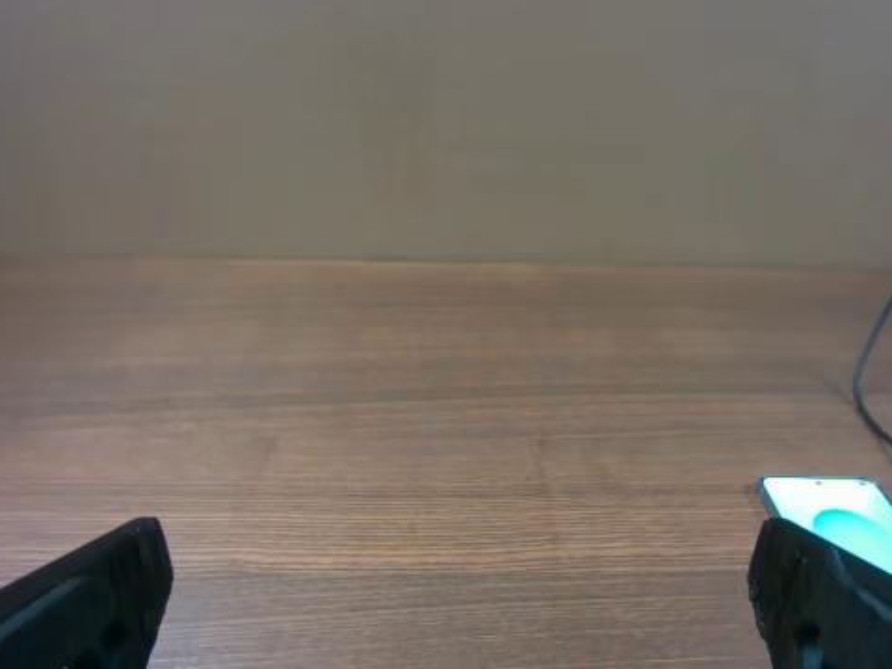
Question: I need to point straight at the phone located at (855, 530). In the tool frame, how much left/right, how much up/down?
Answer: Right by 0.209 m / down by 0.163 m

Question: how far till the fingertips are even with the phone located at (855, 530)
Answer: 0.172 m

